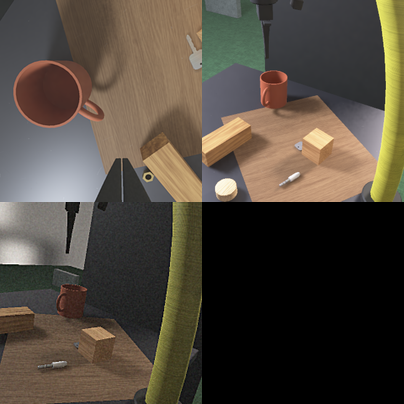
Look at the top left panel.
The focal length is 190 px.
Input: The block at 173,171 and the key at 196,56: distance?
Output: 7.8 inches.
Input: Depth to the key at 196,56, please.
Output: 12.4 inches.
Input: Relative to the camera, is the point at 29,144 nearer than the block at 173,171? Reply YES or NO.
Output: NO.
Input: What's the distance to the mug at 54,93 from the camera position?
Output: 13.8 inches.
